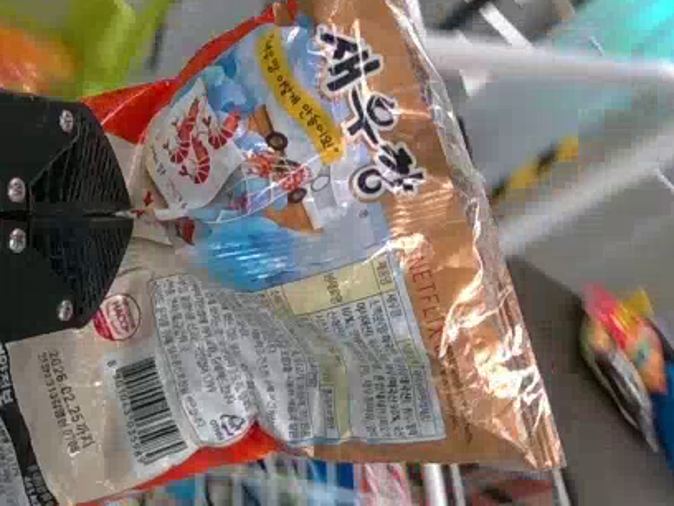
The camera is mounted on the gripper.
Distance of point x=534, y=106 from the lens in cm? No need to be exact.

About 216 centimetres from the camera.

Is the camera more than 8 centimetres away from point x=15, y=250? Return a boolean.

True

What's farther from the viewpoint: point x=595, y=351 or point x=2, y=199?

Point x=595, y=351.

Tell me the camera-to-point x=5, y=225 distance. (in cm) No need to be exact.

Somewhere near 13 centimetres.

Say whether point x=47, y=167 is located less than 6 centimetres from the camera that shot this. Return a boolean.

False

